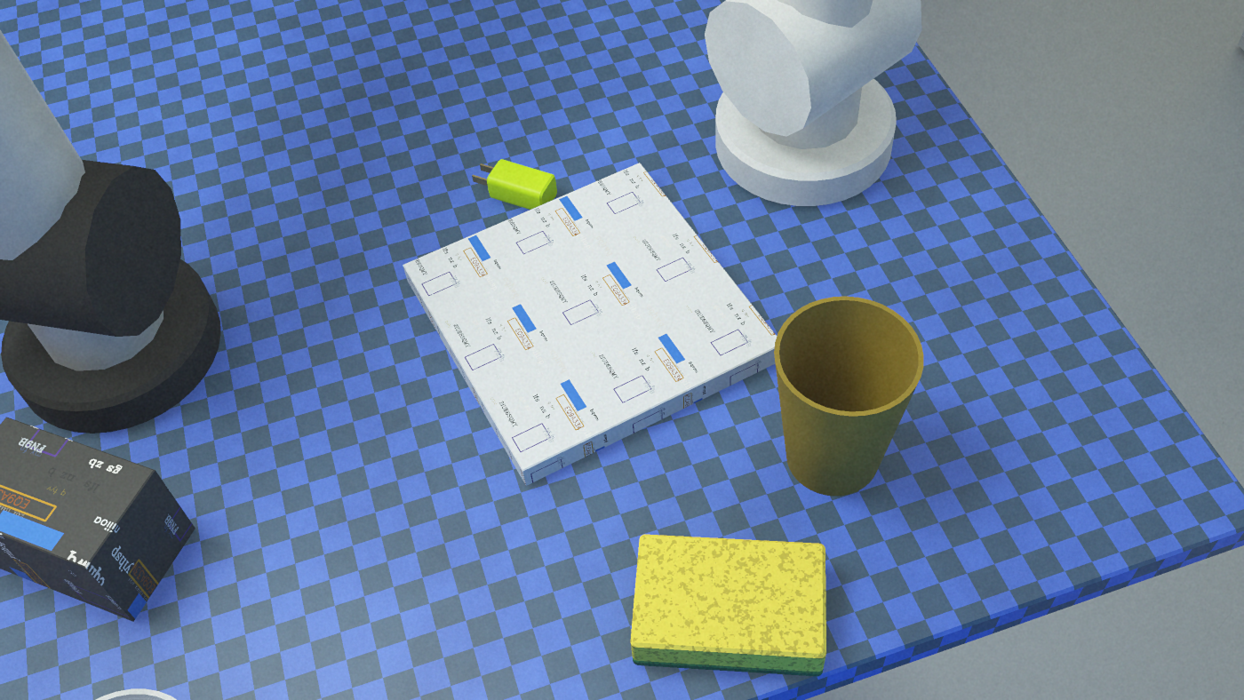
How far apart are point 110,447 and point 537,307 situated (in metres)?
0.302

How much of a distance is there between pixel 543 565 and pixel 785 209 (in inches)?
13.22

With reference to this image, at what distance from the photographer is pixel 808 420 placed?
0.718 m

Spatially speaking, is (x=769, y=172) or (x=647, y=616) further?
(x=769, y=172)

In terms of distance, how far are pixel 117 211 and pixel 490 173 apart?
0.282 metres

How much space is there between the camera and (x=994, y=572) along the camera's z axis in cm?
75.6

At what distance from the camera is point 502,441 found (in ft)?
2.692

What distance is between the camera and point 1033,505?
78.1 centimetres

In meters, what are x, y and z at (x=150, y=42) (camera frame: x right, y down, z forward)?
(-0.411, -0.269, 1.092)

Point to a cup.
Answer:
(843, 376)

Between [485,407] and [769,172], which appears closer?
[485,407]

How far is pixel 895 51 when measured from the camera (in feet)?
2.880

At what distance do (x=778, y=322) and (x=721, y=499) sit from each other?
0.147 metres

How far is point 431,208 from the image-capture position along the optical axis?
0.958 meters

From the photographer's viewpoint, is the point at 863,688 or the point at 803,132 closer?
the point at 803,132

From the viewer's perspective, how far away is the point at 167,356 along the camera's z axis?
0.842 metres

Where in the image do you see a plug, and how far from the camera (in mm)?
(518,184), 936 mm

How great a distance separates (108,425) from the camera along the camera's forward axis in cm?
84.1

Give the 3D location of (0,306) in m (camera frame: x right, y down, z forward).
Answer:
(-0.380, -0.026, 0.766)
